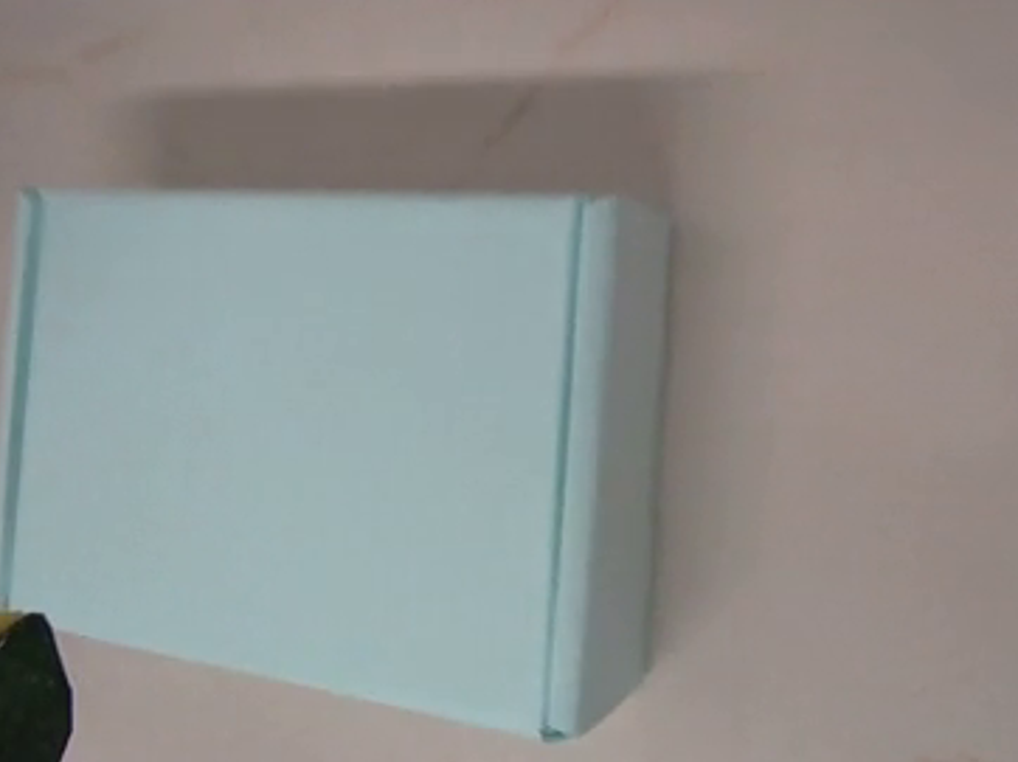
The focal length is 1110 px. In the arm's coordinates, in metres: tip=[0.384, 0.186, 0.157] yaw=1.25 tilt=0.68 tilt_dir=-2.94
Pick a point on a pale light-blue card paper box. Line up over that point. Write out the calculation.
Pale light-blue card paper box: pixel (330, 440)
Spot straight below the gripper: (864, 512)
Error right in the picture: about -0.101 m
Error up in the picture: about 0.014 m
Picture right, in the arm's axes = (cos(yaw), sin(yaw)) = (cos(1.25), sin(1.25)) = (0.315, 0.949)
Picture up, in the arm's axes = (-sin(yaw), cos(yaw)) = (-0.949, 0.315)
Move = error right * picture right + error up * picture up = -0.101 * (0.315, 0.949) + 0.014 * (-0.949, 0.315) = (-0.045, -0.091) m
Target = tip + move = (0.384, 0.186) + (-0.045, -0.091) = (0.339, 0.095) m
Length of the move = sqrt((-0.045)^2 + (-0.091)^2) = 0.102 m
Lined up to begin with (within 0.02 m)? 0.102 >= 0.02, so no
